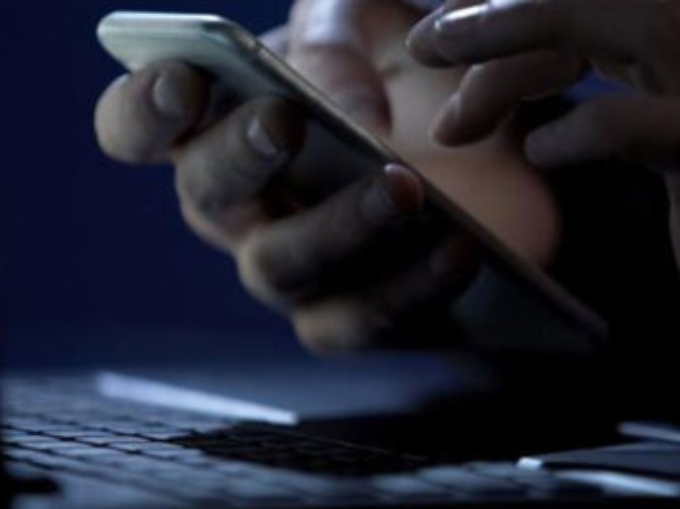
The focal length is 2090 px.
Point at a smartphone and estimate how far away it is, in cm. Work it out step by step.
Location: (357, 155)
Edge pixels: (113, 12), (593, 349)
Span in pixels = √((593 − 113)² + (349 − 12)²) = 586 px
Real span ≈ 13.5 cm
Depth = focal length × real span ÷ span in pixels = 2090 × 13.5 ÷ 586 = 48.1 cm
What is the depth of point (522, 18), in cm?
42.6
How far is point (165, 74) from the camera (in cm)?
47.6
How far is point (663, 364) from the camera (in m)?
0.67
